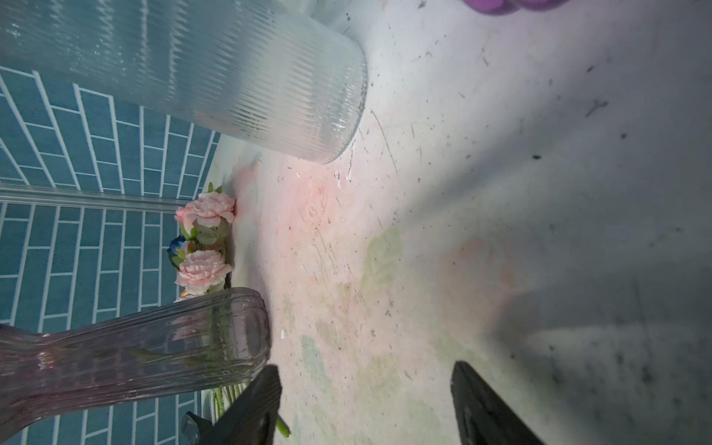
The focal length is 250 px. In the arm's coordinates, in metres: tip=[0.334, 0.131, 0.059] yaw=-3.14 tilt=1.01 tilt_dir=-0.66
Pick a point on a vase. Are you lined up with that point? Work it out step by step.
Vase: at (194, 345)
Spot straight below the gripper: (436, 343)
Offset right in the picture ≈ -0.243 m
Offset up in the picture ≈ -0.052 m
Picture right, in the arm's axes = (cos(yaw), sin(yaw)) = (cos(-3.14), sin(-3.14)) = (-1.000, -0.002)
Picture up, in the arm's axes = (-sin(yaw), cos(yaw)) = (0.002, -1.000)
Move = offset right × picture right + offset up × picture up = -0.243 × (-1.000, -0.002) + (-0.052) × (0.002, -1.000) = (0.243, 0.052) m
Goal = tip + move = (0.334, 0.131) + (0.243, 0.052) = (0.577, 0.183) m
Distance to move = √(0.243² + 0.052²) = 0.249 m
Lined up (within 0.02 m)? 0.249 ≥ 0.02, so no
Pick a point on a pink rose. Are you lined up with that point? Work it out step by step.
Pink rose: at (204, 271)
Spot straight below the gripper: (436, 343)
Offset right in the picture ≈ -0.380 m
Offset up in the picture ≈ 0.012 m
Picture right, in the arm's axes = (cos(yaw), sin(yaw)) = (cos(-3.14), sin(-3.14)) = (-1.000, -0.002)
Picture up, in the arm's axes = (-sin(yaw), cos(yaw)) = (0.002, -1.000)
Move = offset right × picture right + offset up × picture up = -0.380 × (-1.000, -0.002) + 0.012 × (0.002, -1.000) = (0.380, -0.011) m
Goal = tip + move = (0.334, 0.131) + (0.380, -0.011) = (0.714, 0.120) m
Distance to move = √(0.380² + (-0.011)²) = 0.380 m
Lined up (within 0.02 m)? 0.380 ≥ 0.02, so no
